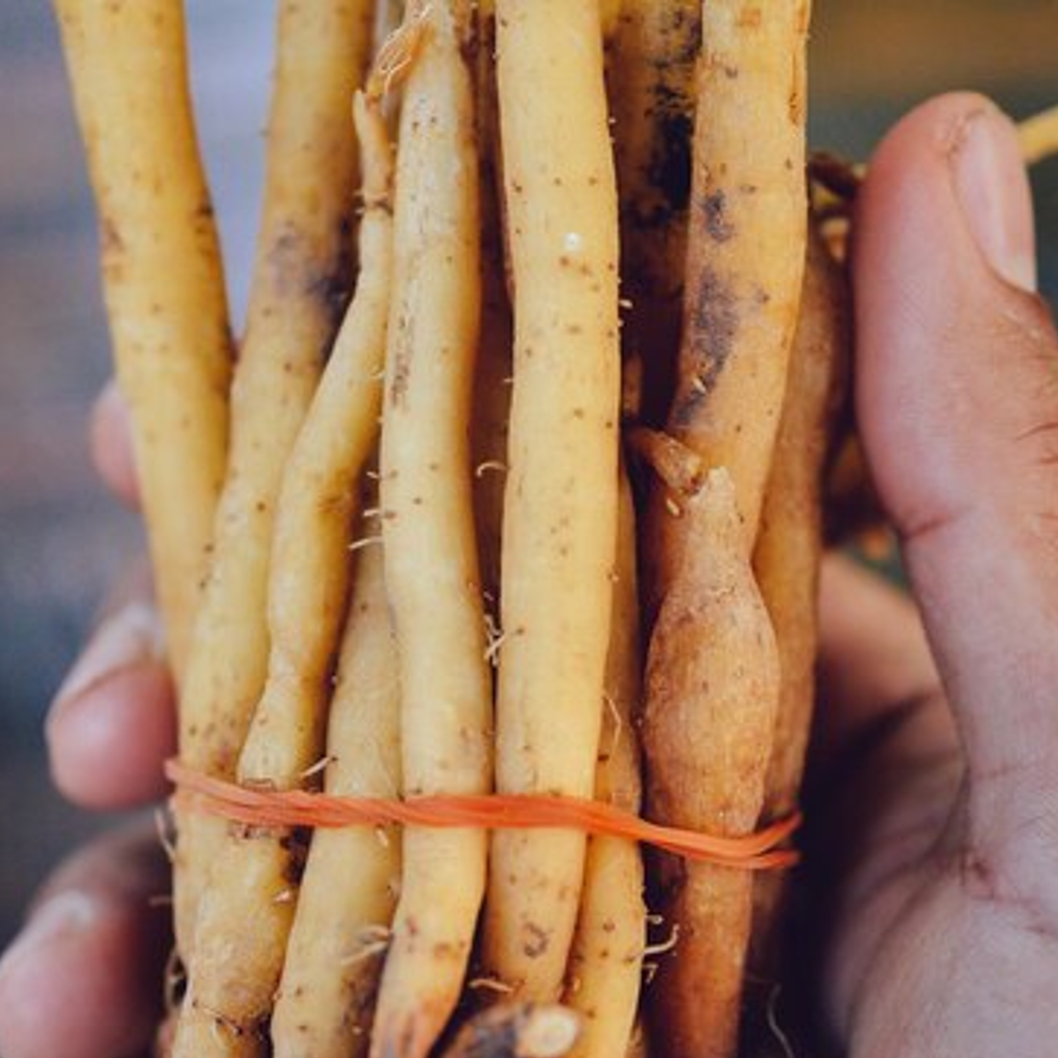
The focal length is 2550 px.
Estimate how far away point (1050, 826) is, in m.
0.269
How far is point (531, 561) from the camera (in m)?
0.248
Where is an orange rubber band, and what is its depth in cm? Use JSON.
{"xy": [470, 814], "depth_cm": 24.4}
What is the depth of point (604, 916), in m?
0.251
